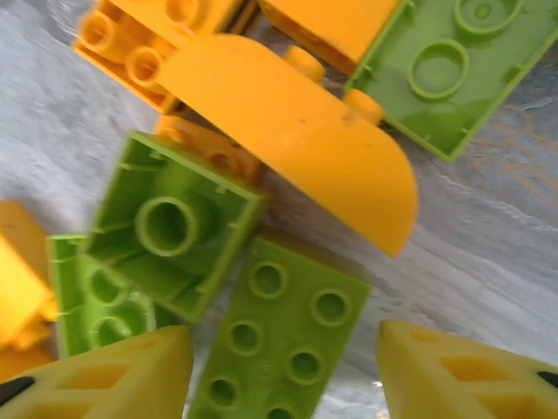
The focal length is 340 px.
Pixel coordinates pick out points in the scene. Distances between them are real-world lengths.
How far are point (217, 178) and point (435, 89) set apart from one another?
0.056 metres

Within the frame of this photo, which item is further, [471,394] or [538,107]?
[538,107]

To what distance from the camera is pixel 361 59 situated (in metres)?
0.082

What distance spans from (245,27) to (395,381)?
10.1 cm

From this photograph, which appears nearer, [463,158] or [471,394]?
[471,394]

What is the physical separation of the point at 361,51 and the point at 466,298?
7.3 centimetres

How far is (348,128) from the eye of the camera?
0.219 ft

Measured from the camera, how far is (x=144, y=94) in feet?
0.284

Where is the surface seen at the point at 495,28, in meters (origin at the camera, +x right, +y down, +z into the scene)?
(0.047, -0.039, 0.073)

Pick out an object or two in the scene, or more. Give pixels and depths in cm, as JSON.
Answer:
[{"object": "flat green brick", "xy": [279, 340], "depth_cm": 8.4}, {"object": "upturned green brick", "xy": [170, 223], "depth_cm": 8.3}]

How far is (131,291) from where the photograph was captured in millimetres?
102

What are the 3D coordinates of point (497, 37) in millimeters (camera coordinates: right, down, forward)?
(49, -38, 75)

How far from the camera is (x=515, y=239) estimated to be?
0.304ft

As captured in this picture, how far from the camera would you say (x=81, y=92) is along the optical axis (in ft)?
0.362

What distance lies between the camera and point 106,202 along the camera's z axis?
3.04 inches

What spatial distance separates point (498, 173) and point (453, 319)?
1.68 inches

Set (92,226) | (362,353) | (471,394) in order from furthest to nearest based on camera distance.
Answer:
(362,353), (92,226), (471,394)

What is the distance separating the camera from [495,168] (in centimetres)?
9.2
